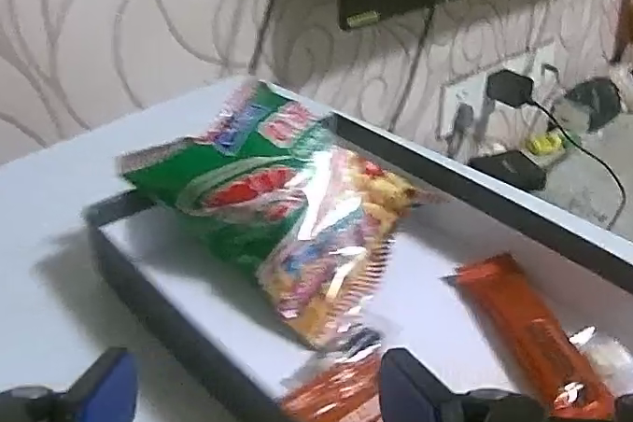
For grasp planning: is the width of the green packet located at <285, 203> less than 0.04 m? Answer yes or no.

no

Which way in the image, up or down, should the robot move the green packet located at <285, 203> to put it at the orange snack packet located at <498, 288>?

down

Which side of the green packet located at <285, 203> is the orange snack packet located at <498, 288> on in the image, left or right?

right

